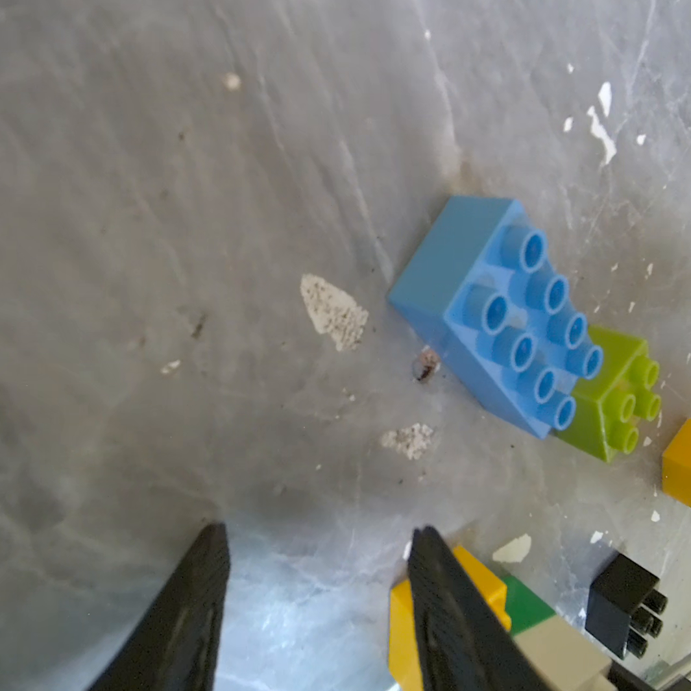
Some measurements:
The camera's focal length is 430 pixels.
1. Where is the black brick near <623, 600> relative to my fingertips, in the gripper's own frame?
right 6.1 in / down 5.2 in / forward 2.7 in
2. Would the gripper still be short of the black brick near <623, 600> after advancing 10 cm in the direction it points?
no
